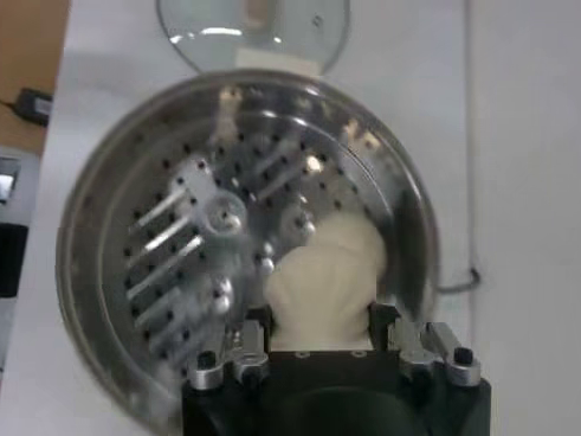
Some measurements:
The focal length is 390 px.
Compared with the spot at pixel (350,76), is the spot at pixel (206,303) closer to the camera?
yep
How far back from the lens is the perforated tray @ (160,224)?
14.3 in
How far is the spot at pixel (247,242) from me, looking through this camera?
14.6 in
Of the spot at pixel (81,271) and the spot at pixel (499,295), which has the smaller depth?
the spot at pixel (81,271)
